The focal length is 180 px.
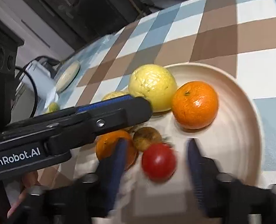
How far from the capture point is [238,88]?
0.133 metres

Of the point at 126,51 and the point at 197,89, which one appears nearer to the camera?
the point at 197,89

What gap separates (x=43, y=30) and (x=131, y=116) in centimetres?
343.9

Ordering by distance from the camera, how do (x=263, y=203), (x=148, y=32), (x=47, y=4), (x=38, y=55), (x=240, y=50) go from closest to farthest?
1. (x=263, y=203)
2. (x=240, y=50)
3. (x=148, y=32)
4. (x=47, y=4)
5. (x=38, y=55)

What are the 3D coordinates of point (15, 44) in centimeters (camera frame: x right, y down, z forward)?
(-11.2, -5.7, 12.7)

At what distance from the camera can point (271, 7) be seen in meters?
0.185

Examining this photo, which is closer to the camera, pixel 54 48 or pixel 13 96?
pixel 13 96

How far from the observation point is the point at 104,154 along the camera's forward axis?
180 mm

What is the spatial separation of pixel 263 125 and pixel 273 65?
7.2 cm

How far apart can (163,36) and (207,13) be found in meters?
0.095

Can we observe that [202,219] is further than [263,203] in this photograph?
Yes

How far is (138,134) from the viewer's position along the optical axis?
0.587 ft

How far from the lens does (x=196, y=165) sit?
3.68 inches

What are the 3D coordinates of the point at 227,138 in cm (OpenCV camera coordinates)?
(7.5, 2.4, 13.8)

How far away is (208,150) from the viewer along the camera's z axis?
0.480 feet

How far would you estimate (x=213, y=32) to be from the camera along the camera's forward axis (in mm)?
238

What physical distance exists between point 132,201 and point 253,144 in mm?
124

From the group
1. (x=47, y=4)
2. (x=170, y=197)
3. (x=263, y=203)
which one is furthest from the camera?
(x=47, y=4)

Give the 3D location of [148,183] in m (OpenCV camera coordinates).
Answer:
(0.009, 0.070, 0.167)

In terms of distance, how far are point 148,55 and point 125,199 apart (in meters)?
0.248

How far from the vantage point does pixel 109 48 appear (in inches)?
18.13

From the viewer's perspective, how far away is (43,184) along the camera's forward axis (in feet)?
1.022

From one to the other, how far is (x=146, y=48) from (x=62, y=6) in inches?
97.25
